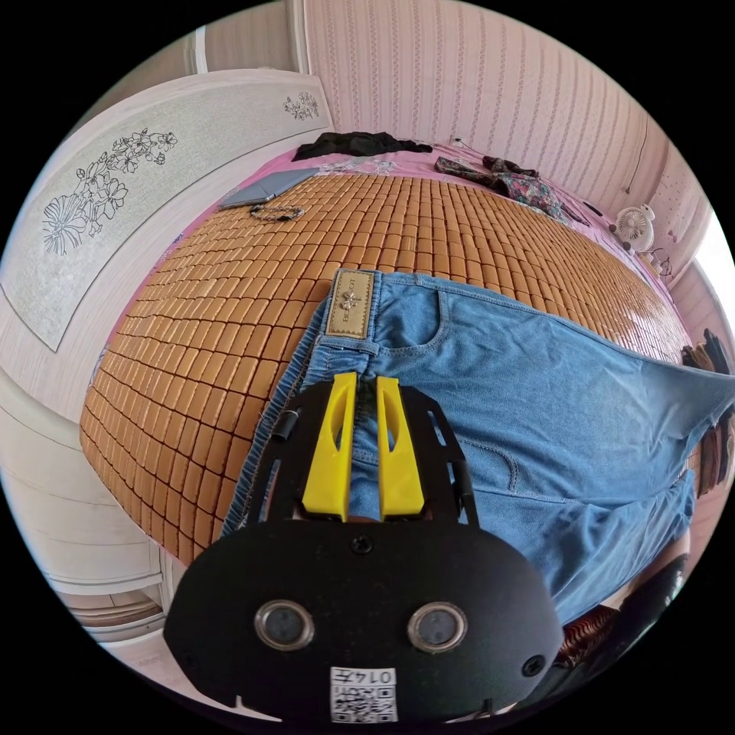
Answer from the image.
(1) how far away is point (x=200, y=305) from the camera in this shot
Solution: About 0.222 meters
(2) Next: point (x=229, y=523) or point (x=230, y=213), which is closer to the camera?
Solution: Point (x=229, y=523)
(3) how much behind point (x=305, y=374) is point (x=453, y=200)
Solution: About 0.166 meters
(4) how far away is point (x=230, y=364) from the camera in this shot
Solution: About 0.187 meters
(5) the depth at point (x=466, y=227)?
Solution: About 0.285 meters
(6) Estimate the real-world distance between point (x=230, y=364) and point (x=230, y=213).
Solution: About 0.435 meters
